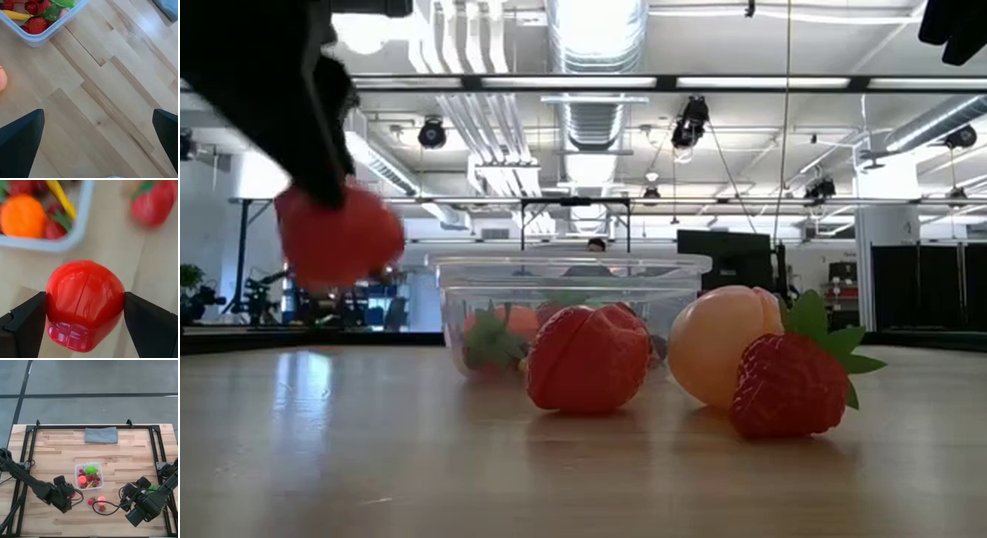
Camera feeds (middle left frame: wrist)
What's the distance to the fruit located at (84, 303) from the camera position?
~9.5 cm

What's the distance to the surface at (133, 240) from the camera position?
~20.0 cm

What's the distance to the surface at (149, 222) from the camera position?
~18.9 cm

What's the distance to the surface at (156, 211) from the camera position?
~17.7 cm

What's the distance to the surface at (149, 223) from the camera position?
~19.0 cm

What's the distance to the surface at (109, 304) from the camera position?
~9.9 cm

